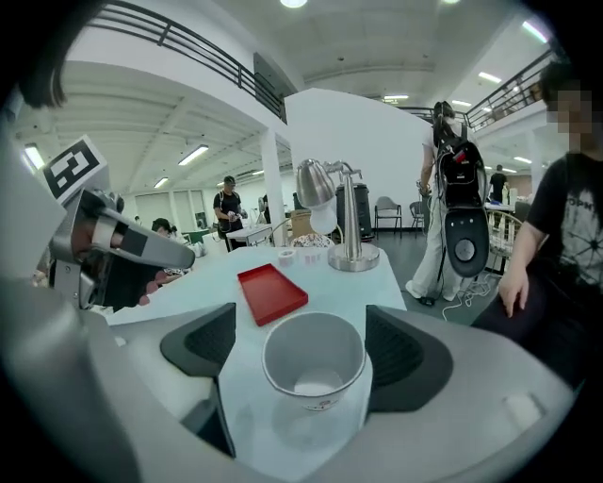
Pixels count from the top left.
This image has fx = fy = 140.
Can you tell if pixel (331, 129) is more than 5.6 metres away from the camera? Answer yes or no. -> No.
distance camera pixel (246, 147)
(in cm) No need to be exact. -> 322 centimetres.
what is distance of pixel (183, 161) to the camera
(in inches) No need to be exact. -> 102 inches.
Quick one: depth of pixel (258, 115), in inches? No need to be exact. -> 80 inches.
